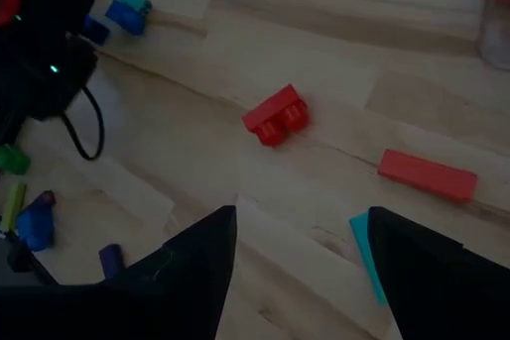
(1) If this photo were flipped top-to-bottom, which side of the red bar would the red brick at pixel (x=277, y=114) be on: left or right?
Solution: left
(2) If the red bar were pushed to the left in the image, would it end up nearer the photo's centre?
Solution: yes
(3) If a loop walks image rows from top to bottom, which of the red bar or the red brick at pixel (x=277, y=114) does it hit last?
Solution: the red bar
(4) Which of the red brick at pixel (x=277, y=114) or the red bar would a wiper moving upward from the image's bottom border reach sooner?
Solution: the red bar
